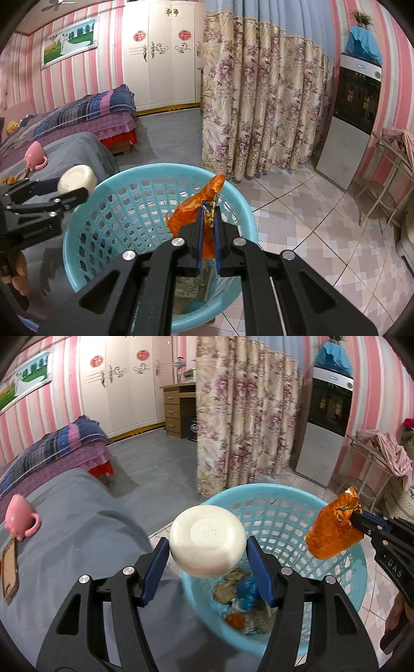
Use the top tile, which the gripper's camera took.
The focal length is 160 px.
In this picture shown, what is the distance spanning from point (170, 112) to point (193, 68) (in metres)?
0.882

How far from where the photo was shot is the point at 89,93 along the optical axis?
7.000ft

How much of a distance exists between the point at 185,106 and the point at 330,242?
107.92 inches

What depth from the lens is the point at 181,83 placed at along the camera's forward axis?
2387mm

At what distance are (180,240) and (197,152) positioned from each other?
4.187 feet

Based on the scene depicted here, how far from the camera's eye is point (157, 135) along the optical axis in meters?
1.666

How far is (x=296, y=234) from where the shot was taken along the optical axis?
667 millimetres

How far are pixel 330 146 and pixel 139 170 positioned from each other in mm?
1258

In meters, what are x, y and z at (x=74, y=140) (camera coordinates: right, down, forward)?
(-0.437, -0.097, 0.381)

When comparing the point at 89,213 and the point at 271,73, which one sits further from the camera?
the point at 271,73

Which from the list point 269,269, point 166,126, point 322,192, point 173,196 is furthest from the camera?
point 166,126

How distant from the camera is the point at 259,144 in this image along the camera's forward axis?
33.63 inches

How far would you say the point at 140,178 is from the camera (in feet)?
0.854

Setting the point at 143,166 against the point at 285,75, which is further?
the point at 285,75

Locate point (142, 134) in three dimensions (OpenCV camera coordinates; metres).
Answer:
(-0.753, -0.410, 1.693)

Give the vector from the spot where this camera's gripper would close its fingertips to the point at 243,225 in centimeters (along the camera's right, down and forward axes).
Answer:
(4.1, 2.9, 4.5)

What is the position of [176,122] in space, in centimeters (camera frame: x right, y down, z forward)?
(-40.8, -62.2, 201.9)

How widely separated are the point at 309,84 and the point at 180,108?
2.269m

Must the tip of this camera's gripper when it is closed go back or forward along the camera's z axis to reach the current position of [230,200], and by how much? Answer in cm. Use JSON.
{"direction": "forward", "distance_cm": 8.4}

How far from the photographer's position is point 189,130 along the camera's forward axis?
1761mm

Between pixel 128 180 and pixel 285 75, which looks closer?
pixel 128 180

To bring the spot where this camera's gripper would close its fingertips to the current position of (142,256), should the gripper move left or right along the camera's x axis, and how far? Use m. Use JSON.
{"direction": "left", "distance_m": 0.033}

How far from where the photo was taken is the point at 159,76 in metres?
2.168

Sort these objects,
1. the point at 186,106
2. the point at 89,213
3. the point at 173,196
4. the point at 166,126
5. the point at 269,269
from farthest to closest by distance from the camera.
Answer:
the point at 186,106 → the point at 166,126 → the point at 173,196 → the point at 89,213 → the point at 269,269

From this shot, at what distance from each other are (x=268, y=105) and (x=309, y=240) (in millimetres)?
734

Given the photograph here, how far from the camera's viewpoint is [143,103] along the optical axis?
2281 millimetres

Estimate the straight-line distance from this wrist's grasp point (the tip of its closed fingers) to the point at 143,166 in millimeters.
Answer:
175
